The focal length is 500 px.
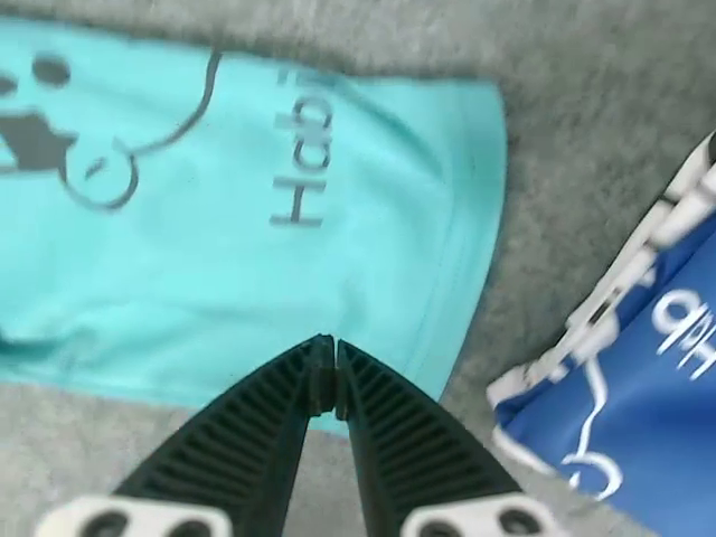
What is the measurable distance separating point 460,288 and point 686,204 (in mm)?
82

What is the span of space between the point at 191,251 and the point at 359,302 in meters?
0.07

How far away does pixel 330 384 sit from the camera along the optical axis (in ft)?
0.40

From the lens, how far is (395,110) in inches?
6.64

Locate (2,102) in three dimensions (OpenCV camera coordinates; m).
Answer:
(-0.127, -0.058, 0.174)

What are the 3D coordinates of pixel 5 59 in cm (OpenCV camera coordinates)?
(-12.3, -7.1, 16.9)

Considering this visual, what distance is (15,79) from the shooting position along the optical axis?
0.561 ft

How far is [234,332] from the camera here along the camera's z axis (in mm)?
205

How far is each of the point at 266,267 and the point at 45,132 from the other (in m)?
0.09

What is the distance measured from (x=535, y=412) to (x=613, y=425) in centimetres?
2.6

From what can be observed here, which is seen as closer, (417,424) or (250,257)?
(417,424)

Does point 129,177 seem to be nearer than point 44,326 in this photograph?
Yes

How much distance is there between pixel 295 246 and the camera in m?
0.19

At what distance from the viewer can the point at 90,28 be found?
0.544ft

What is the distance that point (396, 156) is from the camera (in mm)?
171

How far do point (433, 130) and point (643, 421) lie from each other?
124mm

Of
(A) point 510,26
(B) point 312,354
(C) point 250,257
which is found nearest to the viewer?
(B) point 312,354

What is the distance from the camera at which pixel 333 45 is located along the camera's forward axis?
6.58 inches

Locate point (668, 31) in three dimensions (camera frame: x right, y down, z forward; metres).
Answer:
(0.098, -0.077, 0.164)

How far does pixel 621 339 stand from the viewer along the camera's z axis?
0.565 ft

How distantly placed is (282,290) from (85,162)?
0.08 m

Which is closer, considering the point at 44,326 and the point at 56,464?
the point at 44,326

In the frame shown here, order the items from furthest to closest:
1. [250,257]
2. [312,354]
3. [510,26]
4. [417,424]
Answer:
[250,257] → [510,26] → [312,354] → [417,424]
